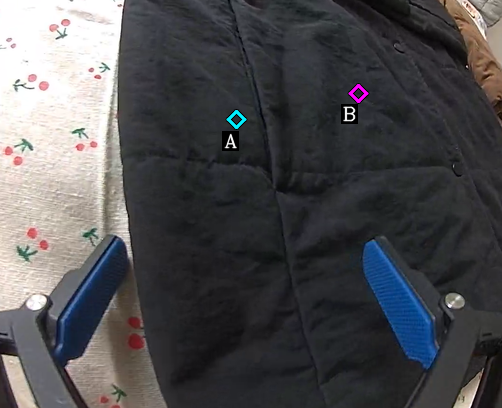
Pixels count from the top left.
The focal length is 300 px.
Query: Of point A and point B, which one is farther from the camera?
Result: point B
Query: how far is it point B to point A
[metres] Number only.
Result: 0.106
